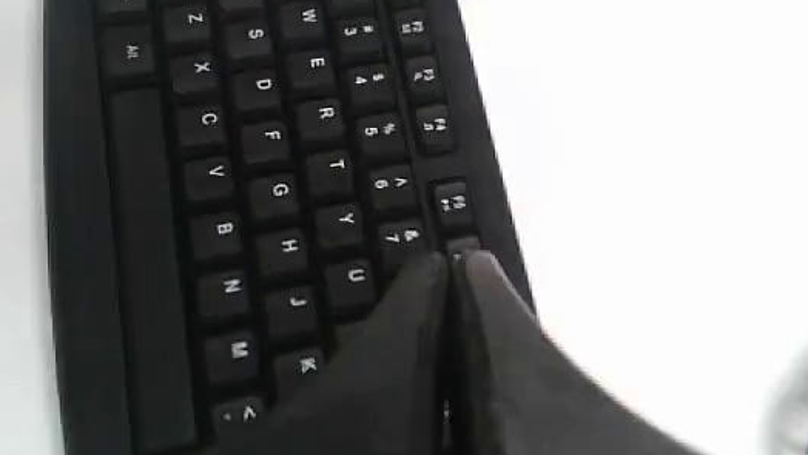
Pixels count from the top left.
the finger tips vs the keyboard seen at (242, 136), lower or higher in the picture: lower
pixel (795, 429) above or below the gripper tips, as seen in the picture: below
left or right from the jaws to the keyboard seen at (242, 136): left
